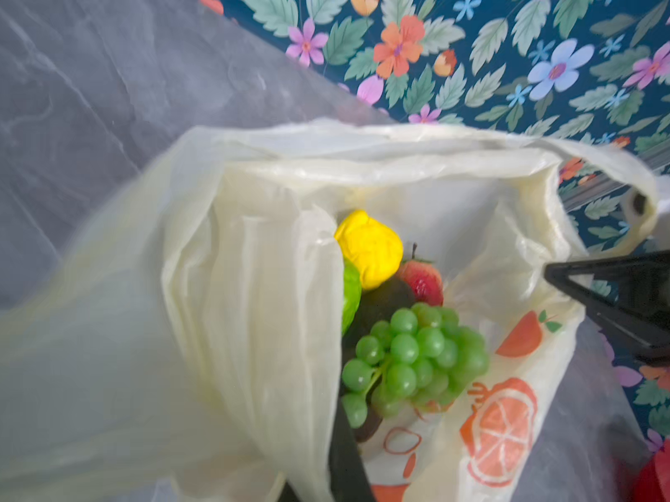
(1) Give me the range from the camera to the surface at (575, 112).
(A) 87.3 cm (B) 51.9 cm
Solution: (B)
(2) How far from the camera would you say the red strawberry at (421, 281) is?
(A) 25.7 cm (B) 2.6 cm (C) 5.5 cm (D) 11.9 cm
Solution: (A)
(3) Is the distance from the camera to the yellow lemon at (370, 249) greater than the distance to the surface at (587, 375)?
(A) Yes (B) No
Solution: (B)
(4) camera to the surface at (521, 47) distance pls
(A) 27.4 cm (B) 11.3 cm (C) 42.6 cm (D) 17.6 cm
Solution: (C)
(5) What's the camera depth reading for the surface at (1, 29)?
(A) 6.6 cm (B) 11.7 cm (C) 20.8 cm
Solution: (C)
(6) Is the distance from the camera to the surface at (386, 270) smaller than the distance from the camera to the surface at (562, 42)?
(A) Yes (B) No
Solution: (A)
